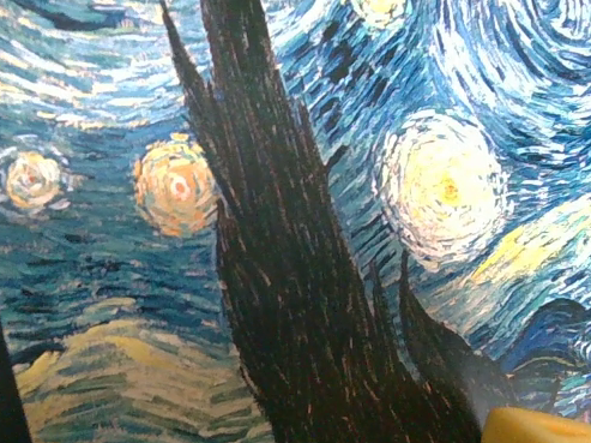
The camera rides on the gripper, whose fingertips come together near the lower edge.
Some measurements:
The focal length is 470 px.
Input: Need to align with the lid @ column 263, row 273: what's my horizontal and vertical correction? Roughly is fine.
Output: left: 0 cm, then up: 3 cm
